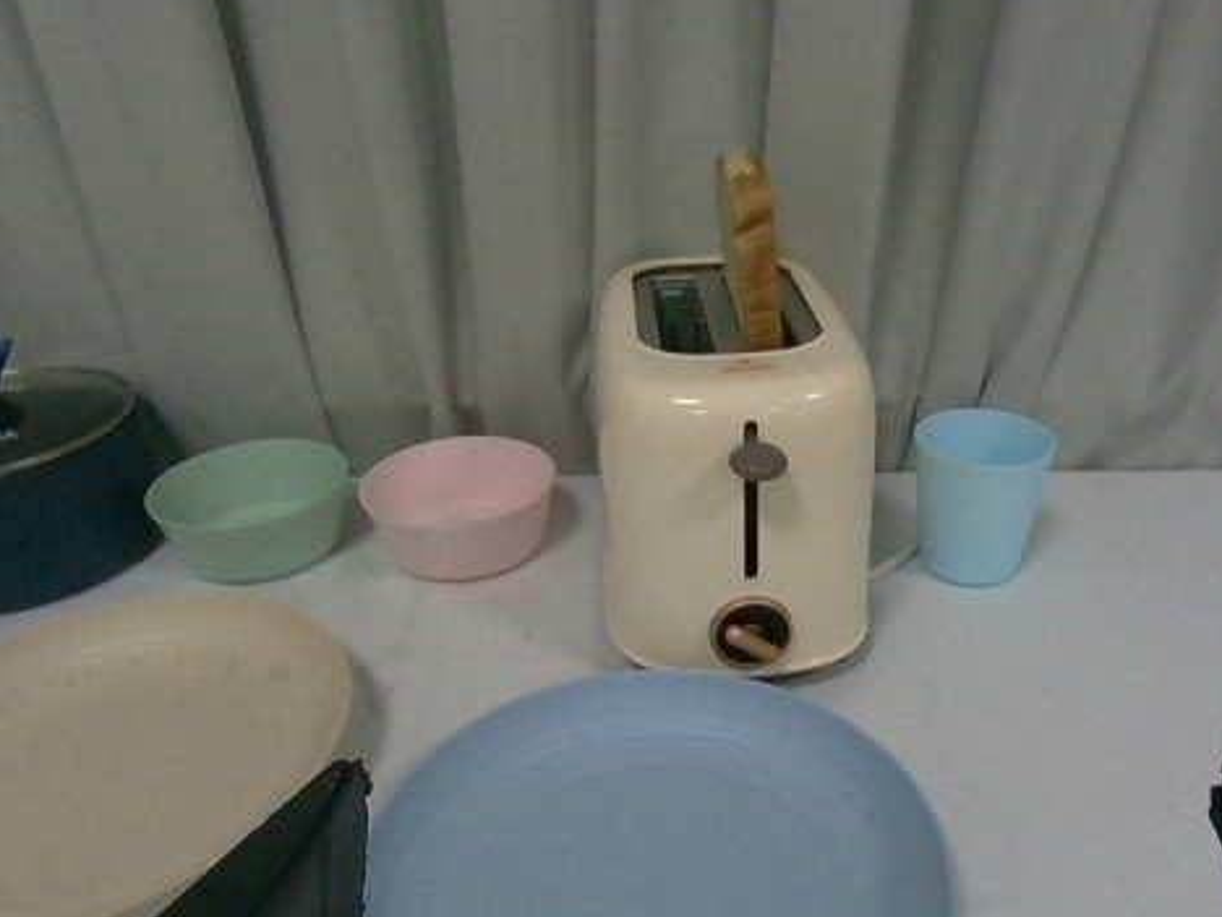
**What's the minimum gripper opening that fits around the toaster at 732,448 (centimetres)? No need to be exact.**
Around 13 centimetres

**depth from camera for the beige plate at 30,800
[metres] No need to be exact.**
Around 0.46 metres

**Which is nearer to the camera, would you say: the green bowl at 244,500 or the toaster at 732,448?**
The toaster

